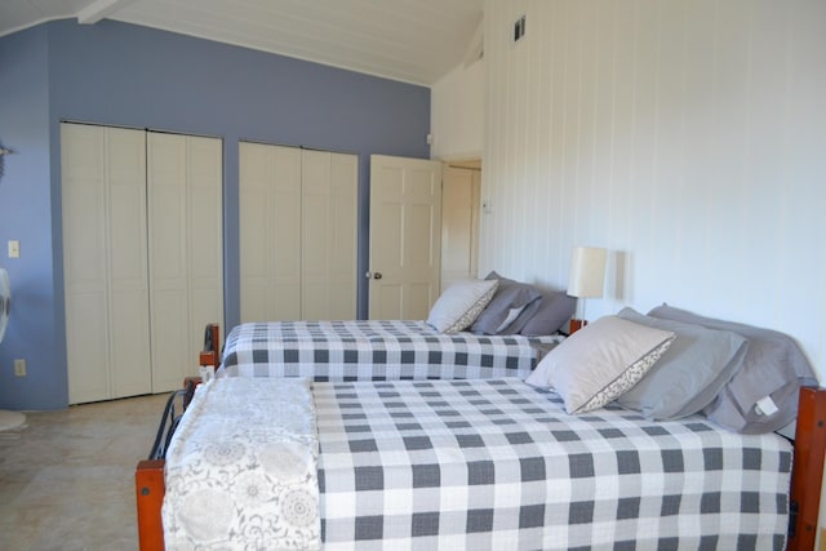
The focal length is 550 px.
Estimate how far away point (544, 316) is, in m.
3.031
